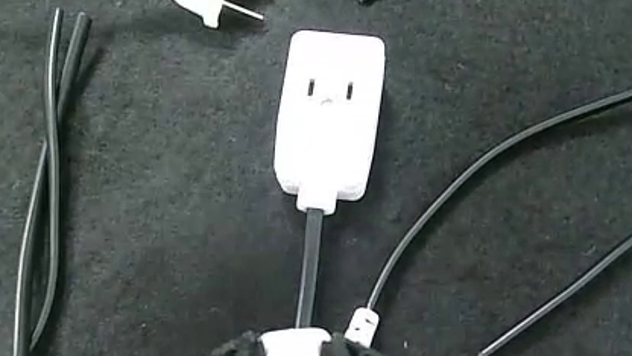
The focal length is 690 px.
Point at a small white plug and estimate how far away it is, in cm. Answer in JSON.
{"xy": [334, 70], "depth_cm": 20.9}
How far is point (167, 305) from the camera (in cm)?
20.9
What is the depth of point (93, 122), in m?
0.229
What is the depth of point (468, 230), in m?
0.213
